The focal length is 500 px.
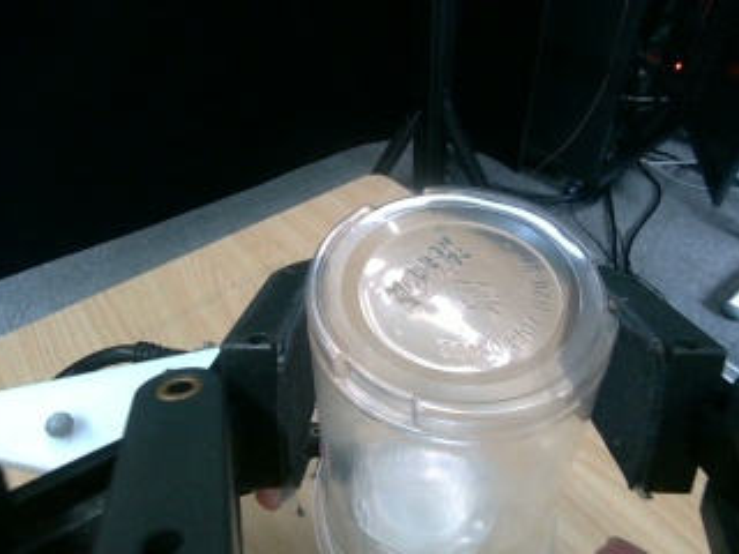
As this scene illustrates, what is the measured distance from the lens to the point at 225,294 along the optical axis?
49.6 cm

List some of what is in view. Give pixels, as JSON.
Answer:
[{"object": "single clear cup", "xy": [460, 382]}]

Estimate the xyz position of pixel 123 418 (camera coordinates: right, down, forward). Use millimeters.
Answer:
(-72, 42, 151)

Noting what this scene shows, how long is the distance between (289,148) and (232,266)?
108.2 centimetres

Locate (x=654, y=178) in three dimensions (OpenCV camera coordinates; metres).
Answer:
(1.017, -0.350, 1.729)

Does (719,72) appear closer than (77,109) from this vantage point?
No

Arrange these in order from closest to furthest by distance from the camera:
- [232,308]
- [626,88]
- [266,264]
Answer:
[232,308]
[266,264]
[626,88]

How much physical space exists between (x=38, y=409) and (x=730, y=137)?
5.631ft

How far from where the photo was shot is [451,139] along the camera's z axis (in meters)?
1.545

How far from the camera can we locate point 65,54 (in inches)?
42.02

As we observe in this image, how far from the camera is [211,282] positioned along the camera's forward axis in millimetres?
510

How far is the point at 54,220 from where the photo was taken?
49.74 inches

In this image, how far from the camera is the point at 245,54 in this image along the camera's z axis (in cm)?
128.8

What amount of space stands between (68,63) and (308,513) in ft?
3.692

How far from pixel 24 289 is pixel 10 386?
1.064m

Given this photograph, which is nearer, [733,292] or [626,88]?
[733,292]

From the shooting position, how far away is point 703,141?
5.156 feet

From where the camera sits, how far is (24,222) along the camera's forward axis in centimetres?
122.6
